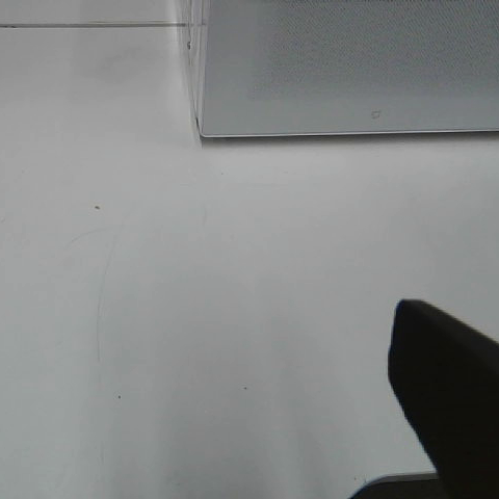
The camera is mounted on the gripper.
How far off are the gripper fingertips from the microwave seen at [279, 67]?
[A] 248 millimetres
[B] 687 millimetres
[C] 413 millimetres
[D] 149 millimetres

[C]

